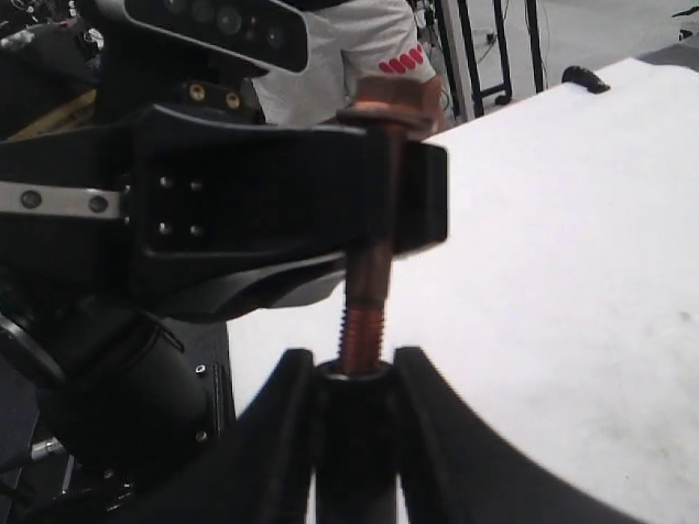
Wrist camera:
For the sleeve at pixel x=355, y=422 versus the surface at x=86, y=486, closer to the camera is the sleeve at pixel x=355, y=422.
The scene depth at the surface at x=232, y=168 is 5.1 inches.
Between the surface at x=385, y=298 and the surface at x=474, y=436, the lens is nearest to the surface at x=474, y=436.
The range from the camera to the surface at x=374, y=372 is 4.2 inches.
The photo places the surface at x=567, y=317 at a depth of 16.3 inches.
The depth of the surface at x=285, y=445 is 3.2 inches.
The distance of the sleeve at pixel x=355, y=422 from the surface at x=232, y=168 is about 2.6 inches.
